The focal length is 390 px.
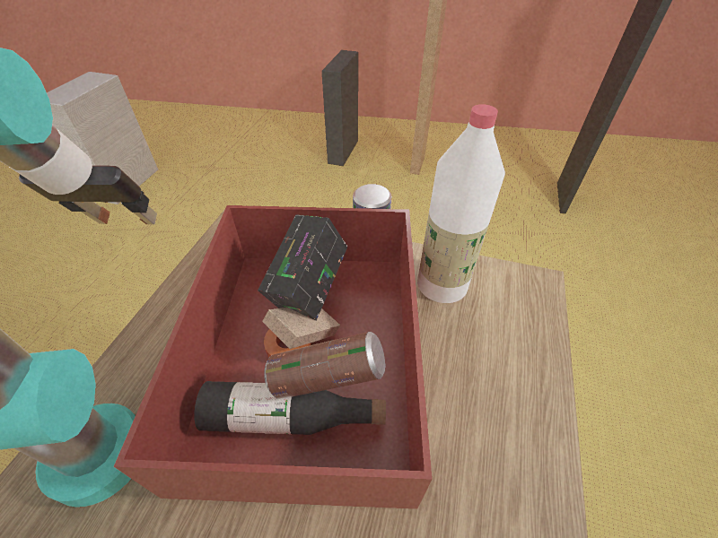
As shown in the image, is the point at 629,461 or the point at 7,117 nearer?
the point at 7,117

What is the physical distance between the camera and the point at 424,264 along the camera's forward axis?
62.4 centimetres

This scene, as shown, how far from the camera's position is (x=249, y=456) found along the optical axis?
48.3 cm

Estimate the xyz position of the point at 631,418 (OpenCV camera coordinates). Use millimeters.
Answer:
(1002, 550, 1428)

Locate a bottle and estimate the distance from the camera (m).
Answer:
(276,412), 0.465 m

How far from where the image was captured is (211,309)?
571mm

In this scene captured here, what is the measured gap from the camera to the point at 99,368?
56.9 cm

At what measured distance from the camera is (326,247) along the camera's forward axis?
0.564m

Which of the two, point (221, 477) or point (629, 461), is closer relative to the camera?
point (221, 477)

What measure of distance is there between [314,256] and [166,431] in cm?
27.7

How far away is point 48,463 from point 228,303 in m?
0.298

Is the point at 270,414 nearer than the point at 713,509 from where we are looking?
Yes

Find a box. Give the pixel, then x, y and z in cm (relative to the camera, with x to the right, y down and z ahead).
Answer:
(299, 326), at (-8.1, 7.9, 52.7)

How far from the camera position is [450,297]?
64.2cm

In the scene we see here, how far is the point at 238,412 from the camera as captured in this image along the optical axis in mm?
466

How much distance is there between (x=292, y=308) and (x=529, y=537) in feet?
1.287

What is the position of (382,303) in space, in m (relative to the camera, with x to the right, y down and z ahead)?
(0.040, 0.058, 0.649)

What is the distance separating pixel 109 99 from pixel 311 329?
224.1 cm

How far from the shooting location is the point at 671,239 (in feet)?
6.858
